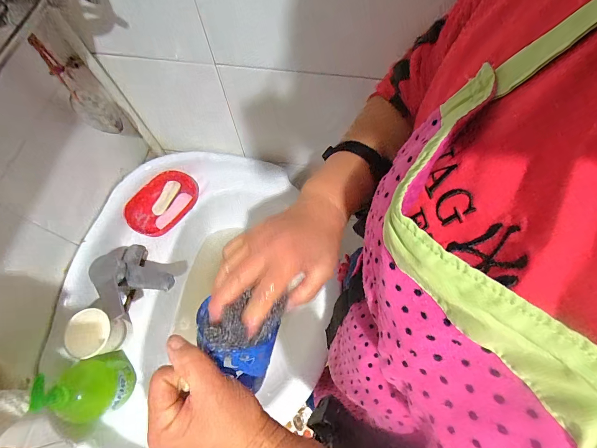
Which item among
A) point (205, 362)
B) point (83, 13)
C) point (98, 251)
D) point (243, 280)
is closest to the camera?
point (205, 362)

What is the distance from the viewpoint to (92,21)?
43.7cm

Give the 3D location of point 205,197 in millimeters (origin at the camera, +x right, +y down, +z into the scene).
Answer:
(-193, -56, 670)

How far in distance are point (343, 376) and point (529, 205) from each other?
277 millimetres

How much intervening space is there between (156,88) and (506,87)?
55.6cm

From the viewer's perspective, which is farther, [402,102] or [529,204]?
[402,102]

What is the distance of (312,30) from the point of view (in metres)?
0.427

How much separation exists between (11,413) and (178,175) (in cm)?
45.0

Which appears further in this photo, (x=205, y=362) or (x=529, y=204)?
(x=205, y=362)

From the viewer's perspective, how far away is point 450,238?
0.643 feet

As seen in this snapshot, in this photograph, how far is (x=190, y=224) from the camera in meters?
0.657

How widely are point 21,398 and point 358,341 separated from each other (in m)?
0.425

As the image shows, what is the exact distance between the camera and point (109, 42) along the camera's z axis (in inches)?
18.39

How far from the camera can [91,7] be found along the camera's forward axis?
0.407 meters

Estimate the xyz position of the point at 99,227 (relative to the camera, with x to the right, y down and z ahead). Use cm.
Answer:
(-37.0, 0.7, 59.7)

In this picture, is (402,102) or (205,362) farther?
(402,102)

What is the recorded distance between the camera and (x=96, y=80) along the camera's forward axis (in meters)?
0.526

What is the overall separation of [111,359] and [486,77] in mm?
627

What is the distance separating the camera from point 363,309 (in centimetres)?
34.3

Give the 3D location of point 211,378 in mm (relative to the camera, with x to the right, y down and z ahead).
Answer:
(-64, 114, 238)

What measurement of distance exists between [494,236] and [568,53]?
96 mm

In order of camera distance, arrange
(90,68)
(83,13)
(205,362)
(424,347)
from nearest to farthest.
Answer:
(424,347), (205,362), (83,13), (90,68)

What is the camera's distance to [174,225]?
0.642 m
